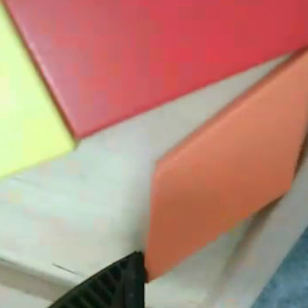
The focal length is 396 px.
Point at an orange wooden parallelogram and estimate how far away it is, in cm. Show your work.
Pixel: (230, 168)
Edge pixels: (206, 121), (269, 204)
Size in pixels = sqrt((269 - 206)^2 + (204 - 121)^2) = 104 px
Physical size ≈ 2.8 cm
Depth = focal length * physical size / size in pixels = 396 * 2.8 / 104 = 10.7 cm
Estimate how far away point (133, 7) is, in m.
0.09
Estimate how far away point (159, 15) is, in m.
0.09
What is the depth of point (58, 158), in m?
0.11
